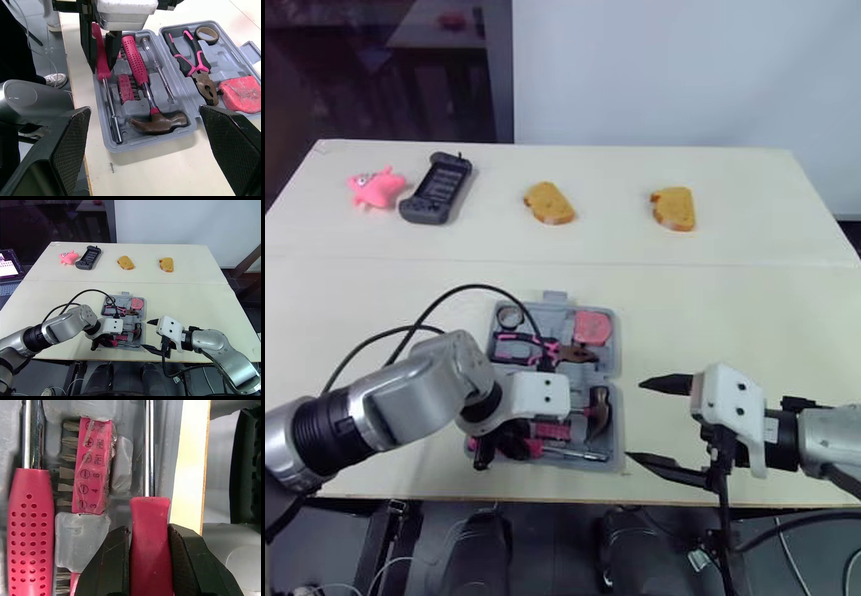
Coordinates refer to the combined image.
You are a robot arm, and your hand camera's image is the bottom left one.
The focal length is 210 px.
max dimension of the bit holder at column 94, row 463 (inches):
2
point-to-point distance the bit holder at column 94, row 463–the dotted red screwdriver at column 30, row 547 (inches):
2
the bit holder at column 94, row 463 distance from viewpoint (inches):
4
